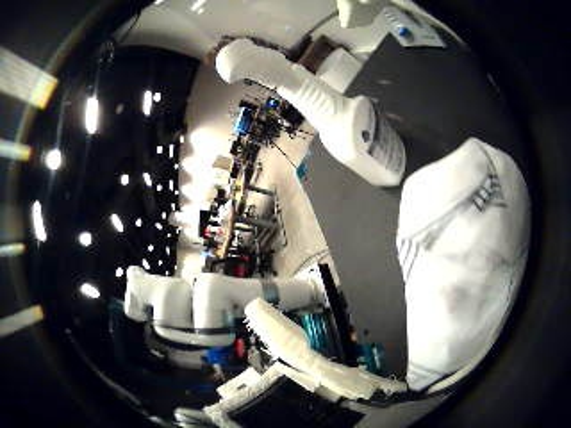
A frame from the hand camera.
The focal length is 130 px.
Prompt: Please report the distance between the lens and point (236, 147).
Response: Judging by eye, point (236, 147) is 528 centimetres from the camera.

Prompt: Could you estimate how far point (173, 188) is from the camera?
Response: The camera sees point (173, 188) at a depth of 597 centimetres.

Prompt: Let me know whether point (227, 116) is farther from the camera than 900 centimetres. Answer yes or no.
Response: no

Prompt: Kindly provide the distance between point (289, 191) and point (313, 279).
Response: The vector from point (289, 191) to point (313, 279) has a length of 190 centimetres.

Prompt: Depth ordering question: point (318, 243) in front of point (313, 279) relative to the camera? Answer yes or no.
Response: no

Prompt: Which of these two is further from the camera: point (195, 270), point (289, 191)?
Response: Between point (195, 270) and point (289, 191), the more distant from the lens is point (195, 270).

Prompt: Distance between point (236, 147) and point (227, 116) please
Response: The distance from point (236, 147) to point (227, 116) is 139 centimetres.

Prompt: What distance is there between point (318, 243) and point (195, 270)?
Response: In the real scene, point (318, 243) and point (195, 270) are separated by 808 centimetres, point to point.

